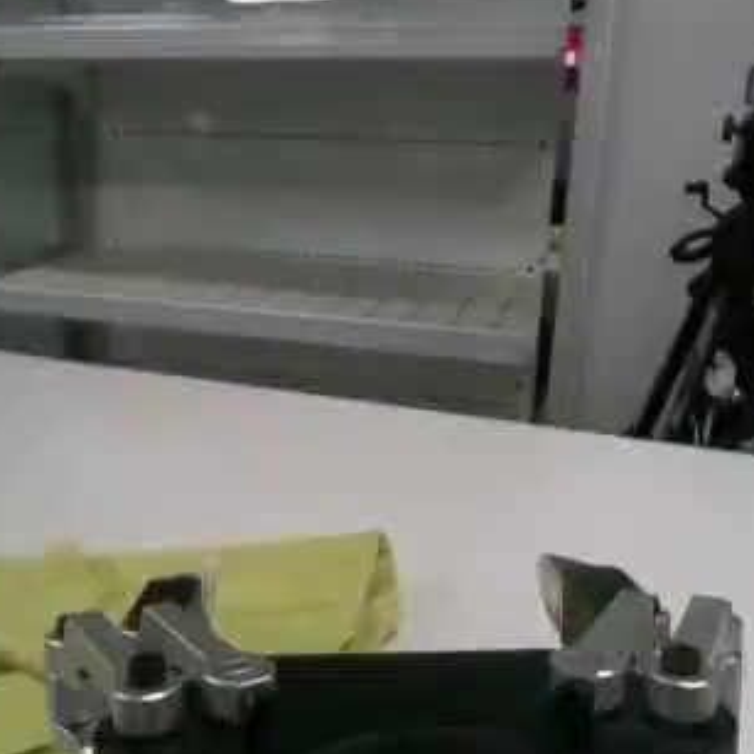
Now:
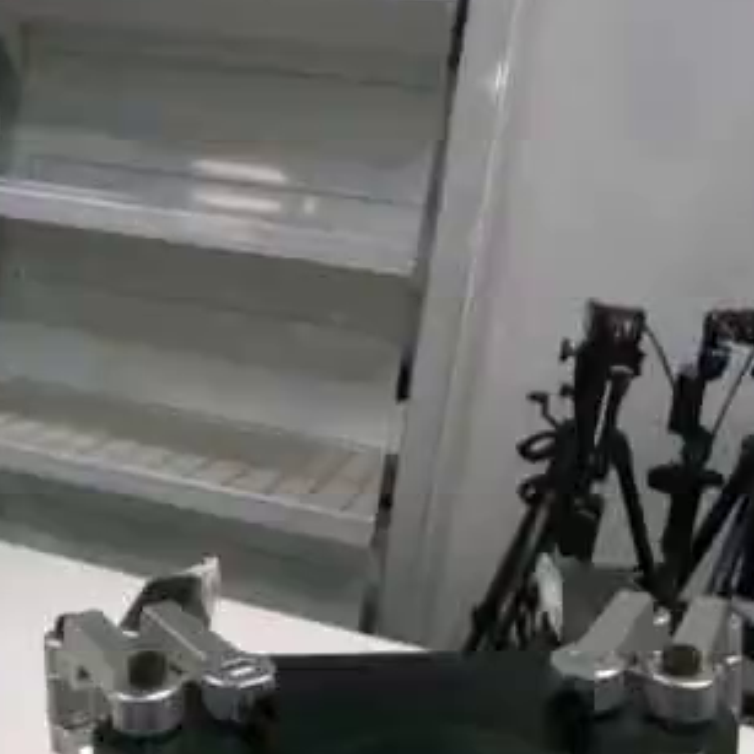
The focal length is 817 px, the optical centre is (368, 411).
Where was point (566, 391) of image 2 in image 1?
[728, 177]
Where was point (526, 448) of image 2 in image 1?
[680, 249]
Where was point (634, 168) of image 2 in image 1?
out of view
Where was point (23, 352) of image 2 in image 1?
[134, 215]
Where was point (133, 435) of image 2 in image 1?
[260, 283]
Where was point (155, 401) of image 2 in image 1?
[274, 249]
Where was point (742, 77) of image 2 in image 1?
out of view
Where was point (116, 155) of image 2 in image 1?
out of view
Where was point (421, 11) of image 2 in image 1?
out of view
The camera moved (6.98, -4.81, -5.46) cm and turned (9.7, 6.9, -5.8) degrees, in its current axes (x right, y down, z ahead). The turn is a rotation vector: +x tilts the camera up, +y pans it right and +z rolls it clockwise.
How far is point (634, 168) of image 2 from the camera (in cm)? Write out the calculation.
Same point in image 1: out of view, so can't triangulate
Estimated depth ≈ 148.6 cm
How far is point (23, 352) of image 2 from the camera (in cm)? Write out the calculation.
Same point in image 1: (134, 215)
Lens distortion: small
Corrected for the turn = (134, 215) rotated by (-9.7, -6.9, 5.8) degrees = (46, 324)
Shift in y = 324 - 352 = -28 px
Pixels from centre = 324 - 411 = -87 px
Depth = (focal length * move down - pixels from centre * move ahead) / shift = (817 * (-4.81) - (-87) * (-5.46)) / (-28) = (-3929.77 - 475.02) / (-28) = -4404.79 / (-28) = 157.3 cm
